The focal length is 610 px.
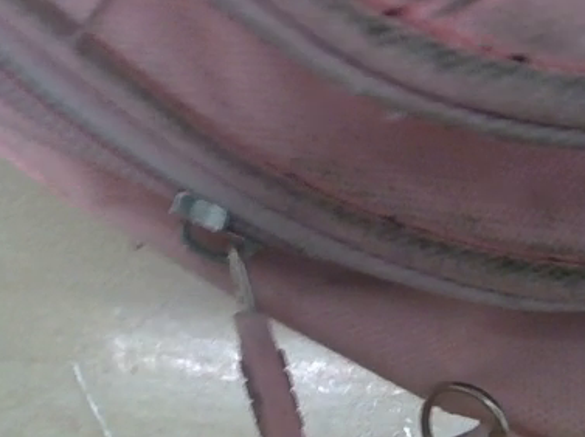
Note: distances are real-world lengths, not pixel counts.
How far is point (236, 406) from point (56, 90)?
0.266 ft

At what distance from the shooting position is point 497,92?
0.110m

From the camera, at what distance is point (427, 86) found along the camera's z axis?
11.2 cm

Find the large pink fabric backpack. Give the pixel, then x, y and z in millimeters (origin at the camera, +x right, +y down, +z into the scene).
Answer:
(481, 118), at (34, -18, 111)

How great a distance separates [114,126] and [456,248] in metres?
0.070

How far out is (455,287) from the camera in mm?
111

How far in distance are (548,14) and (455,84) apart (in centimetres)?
2.2

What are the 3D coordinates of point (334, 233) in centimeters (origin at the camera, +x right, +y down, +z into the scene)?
(0.8, 0.3, 11.5)

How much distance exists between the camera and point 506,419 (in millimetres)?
105

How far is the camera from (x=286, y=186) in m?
0.118

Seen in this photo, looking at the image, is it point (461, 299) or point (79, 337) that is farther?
point (79, 337)

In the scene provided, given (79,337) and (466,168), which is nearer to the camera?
(466,168)

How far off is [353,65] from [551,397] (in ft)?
0.227

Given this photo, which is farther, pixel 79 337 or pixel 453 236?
pixel 79 337

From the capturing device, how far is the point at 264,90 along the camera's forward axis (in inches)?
4.65

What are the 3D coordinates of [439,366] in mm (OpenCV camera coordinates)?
(27, 27, 109)

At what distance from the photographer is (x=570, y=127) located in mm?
110

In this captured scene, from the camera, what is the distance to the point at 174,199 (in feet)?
0.393

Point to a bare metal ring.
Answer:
[461,420]
